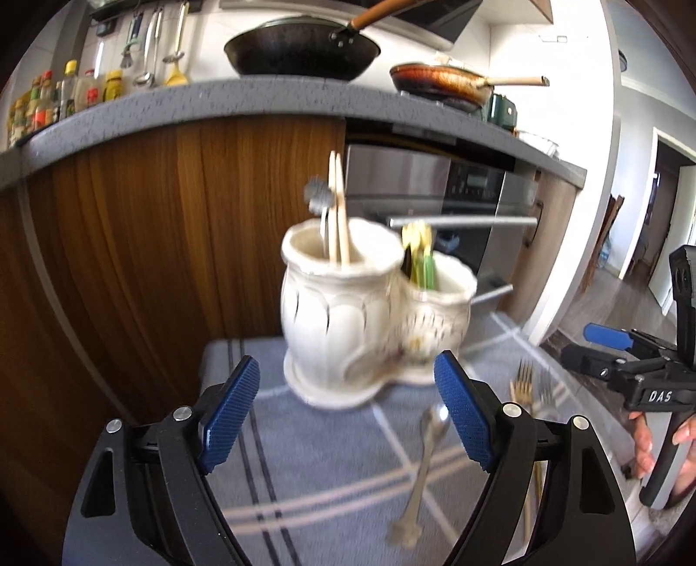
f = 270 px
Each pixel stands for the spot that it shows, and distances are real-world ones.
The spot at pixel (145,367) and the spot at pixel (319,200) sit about 408 mm from each other.
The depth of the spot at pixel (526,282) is 840 mm.
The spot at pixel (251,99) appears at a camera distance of 221 mm.
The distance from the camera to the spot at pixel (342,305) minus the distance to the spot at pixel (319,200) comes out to -39 mm.
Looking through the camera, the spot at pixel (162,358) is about 358 mm away.
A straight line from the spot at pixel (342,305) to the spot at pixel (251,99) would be 240 mm long.
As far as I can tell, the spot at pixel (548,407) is 230 mm from the camera.
